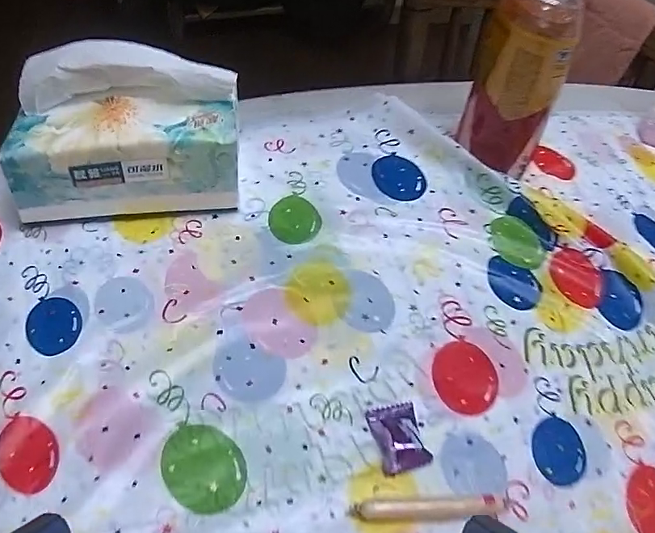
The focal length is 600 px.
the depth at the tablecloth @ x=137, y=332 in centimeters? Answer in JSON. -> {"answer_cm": 35.3}
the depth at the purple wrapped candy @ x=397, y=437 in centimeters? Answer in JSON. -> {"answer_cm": 32.2}
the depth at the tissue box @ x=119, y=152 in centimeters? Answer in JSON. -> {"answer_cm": 36.2}
